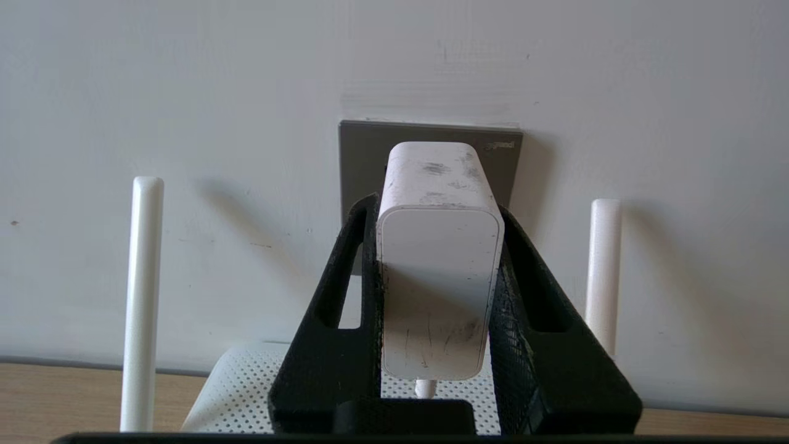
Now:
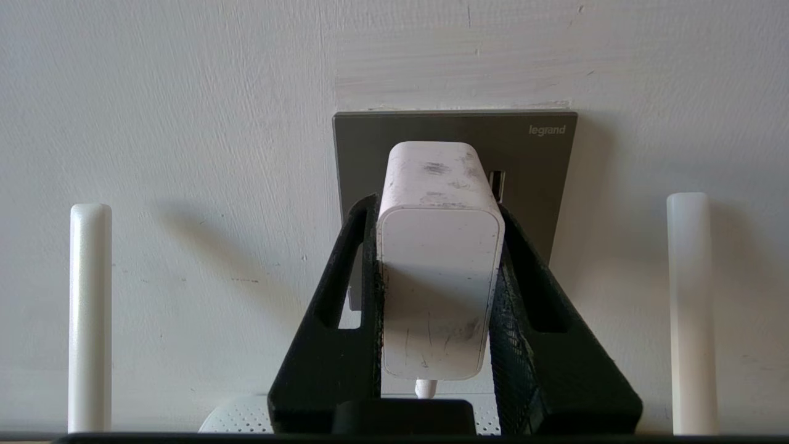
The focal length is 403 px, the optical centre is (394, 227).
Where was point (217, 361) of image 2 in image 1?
[234, 310]
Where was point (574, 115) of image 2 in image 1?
[521, 133]
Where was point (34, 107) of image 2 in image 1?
[112, 100]
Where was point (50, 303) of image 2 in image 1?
[105, 253]
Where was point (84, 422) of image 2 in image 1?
[137, 341]
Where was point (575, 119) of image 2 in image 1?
[521, 137]
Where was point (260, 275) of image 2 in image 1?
[274, 242]
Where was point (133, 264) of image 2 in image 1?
[174, 227]
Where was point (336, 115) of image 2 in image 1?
[342, 122]
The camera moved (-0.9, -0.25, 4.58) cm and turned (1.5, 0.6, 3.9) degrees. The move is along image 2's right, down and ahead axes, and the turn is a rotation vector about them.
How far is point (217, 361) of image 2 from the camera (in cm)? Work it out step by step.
Same point in image 1: (234, 310)
Lens distortion: small
Without the rotation = (234, 310) rotated by (-1.5, -0.6, -3.9) degrees = (235, 332)
Shift in y = 332 - 361 = -29 px
Pixels from centre = 332 - 227 = 105 px
Depth = (focal length · move down - pixels from centre · move ahead) / shift = (403 · (-0.25) - 105 · 4.58) / (-29) = (-100.75 - 480.9) / (-29) = -581.65 / (-29) = 20.1 cm
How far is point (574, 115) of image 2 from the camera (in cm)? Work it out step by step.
Same point in image 1: (521, 133)
Lens distortion: small
Without the rotation = (521, 133) rotated by (-1.5, -0.6, -3.9) degrees = (509, 136)
Shift in x = 509 - 574 = -65 px
Pixels from centre = 509 - 394 = 115 px
Depth = (focal length · move right - pixels from centre · move ahead) / shift = (403 · (-0.9) - 115 · 4.58) / (-65) = (-362.7 - 526.7) / (-65) = -889.4 / (-65) = 13.7 cm
